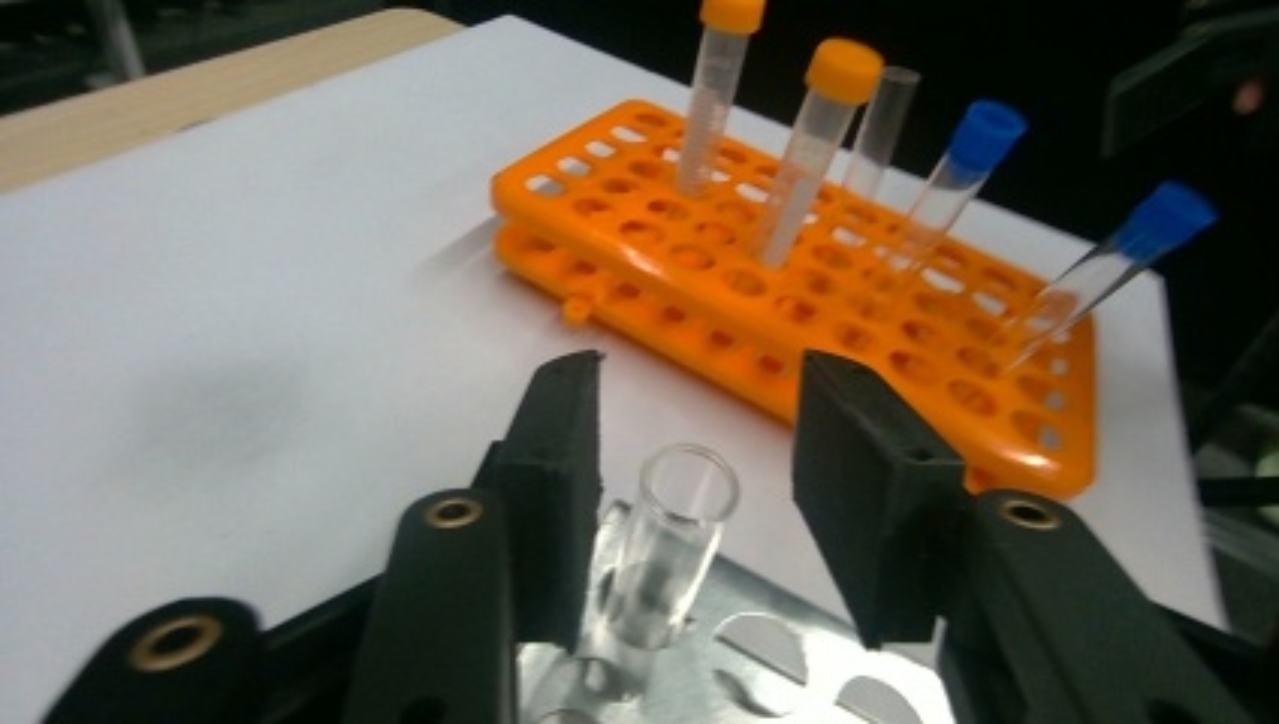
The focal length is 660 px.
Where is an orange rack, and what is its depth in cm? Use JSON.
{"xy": [631, 248], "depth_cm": 24.6}
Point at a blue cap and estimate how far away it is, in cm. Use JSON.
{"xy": [1174, 215], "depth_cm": 18.0}
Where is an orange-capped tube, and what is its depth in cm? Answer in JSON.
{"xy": [846, 67], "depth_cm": 19.6}
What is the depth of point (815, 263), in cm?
26.4
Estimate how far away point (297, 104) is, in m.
0.362
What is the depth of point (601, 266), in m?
0.252
